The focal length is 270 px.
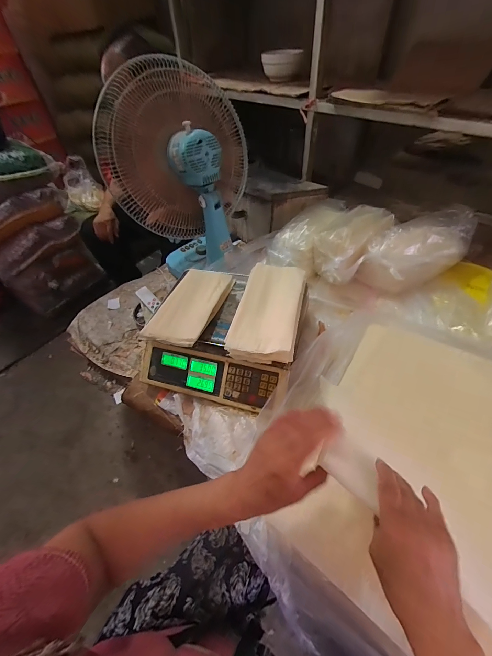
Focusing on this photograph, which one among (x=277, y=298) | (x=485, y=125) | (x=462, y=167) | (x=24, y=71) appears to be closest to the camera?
(x=277, y=298)

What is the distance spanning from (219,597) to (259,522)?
130 mm

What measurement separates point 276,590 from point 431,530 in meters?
0.222

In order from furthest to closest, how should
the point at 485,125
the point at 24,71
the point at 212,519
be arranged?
the point at 24,71, the point at 485,125, the point at 212,519

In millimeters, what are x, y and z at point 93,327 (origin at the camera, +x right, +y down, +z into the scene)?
(-455, -2, 806)

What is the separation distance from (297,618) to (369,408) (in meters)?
0.314

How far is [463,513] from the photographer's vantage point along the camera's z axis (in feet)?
1.215

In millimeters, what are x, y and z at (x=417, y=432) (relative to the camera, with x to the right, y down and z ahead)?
(284, 173, 448)

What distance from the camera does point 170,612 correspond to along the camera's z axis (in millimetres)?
410

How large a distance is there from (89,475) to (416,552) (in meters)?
1.118

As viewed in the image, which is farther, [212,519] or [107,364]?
[107,364]

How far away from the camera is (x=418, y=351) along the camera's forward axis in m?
0.556

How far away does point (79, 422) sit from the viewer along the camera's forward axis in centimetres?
105.8

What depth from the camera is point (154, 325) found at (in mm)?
583

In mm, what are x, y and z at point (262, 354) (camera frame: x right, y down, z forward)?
(30, 48, 494)

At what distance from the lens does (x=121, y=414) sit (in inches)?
41.51

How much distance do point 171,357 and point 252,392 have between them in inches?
7.87

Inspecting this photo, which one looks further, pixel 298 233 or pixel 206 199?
pixel 298 233

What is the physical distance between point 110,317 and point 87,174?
135.9 centimetres

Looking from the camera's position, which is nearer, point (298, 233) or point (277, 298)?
point (277, 298)

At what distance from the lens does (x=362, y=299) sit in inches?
30.11

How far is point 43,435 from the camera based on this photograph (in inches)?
39.70

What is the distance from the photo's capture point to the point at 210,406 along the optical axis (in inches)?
22.80
